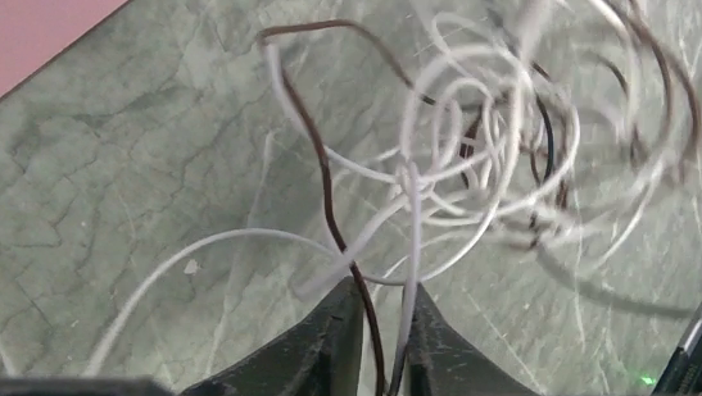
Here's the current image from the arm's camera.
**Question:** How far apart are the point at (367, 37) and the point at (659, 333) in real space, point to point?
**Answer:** 10.1 inches.

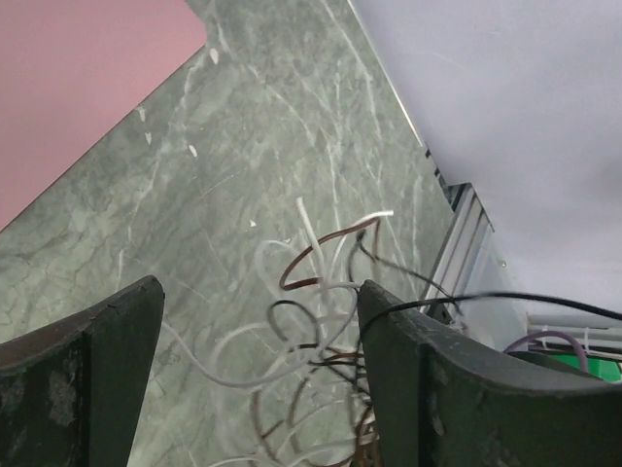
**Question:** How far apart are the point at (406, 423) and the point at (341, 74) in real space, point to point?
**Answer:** 14.5 inches.

